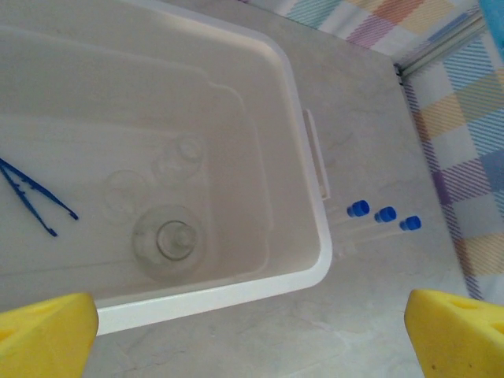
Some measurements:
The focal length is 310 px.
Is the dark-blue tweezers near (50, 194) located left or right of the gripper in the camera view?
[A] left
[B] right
A
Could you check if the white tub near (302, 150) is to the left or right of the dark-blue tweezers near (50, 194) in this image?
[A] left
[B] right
B
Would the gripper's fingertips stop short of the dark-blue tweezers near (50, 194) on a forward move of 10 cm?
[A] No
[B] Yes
B
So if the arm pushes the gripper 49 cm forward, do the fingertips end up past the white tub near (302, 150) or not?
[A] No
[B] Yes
B
